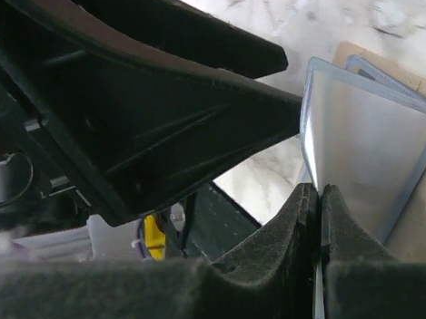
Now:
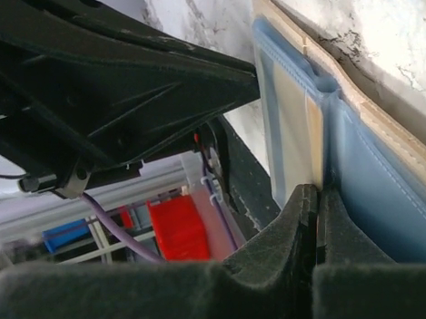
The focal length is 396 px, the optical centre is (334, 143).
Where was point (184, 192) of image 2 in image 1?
hidden
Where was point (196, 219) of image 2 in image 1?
hidden
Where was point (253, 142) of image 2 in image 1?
[243, 193]
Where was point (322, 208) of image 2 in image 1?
on the gripper
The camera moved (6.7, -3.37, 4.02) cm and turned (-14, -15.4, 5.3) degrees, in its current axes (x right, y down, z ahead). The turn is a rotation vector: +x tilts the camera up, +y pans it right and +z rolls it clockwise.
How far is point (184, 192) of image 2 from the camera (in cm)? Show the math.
In image 1: hidden, so can't triangulate
Estimated depth ≈ 78.9 cm
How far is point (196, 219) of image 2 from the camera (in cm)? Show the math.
In image 1: hidden, so can't triangulate
Estimated depth ≈ 75.1 cm
